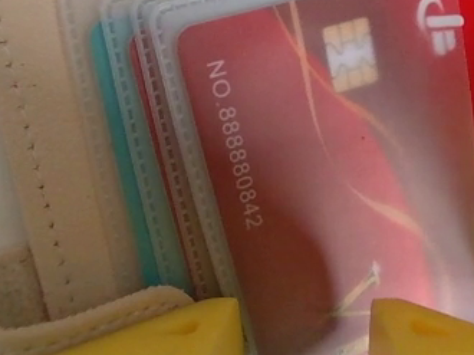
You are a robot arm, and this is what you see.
If the fingertips moved straight toward the red credit card near [328, 157] and could travel 60 millimeters, would they reach it? Return JSON.
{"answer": true}
The tan cover near [12, 99] is the destination. Which way should the red credit card near [328, 157] be pushed: left or right? Return JSON.
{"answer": "left"}
